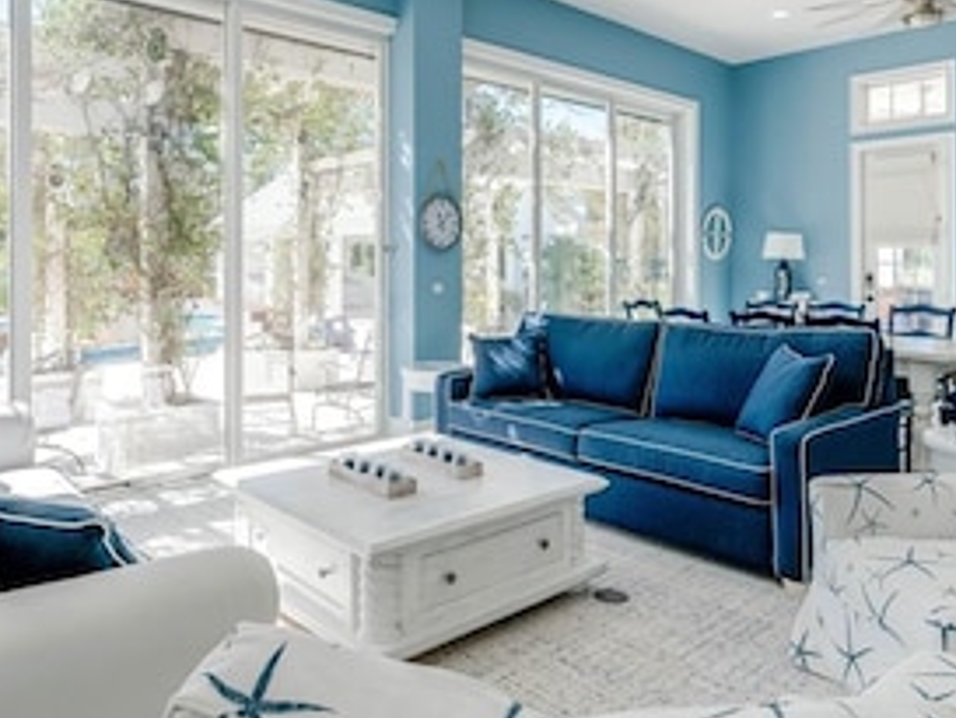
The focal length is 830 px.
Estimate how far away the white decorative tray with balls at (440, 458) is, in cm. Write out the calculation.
Opposite edges: (409, 439), (482, 474)
Actual span ≈ 29.6 cm
Apparent span = √((482 − 409)² + (474 − 439)²) = 81 px
Distance from the camera = focal length × actual span ÷ apparent span = 830 × 29.6 ÷ 81 = 303.3 cm
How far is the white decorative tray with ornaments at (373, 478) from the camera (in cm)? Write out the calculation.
Opposite edges: (329, 458), (417, 491)
Actual span ≈ 32.0 cm
Apparent span = √((417 − 329)² + (491 − 458)²) = 94 px
Distance from the camera = focal length × actual span ÷ apparent span = 830 × 32.0 ÷ 94 = 282.6 cm
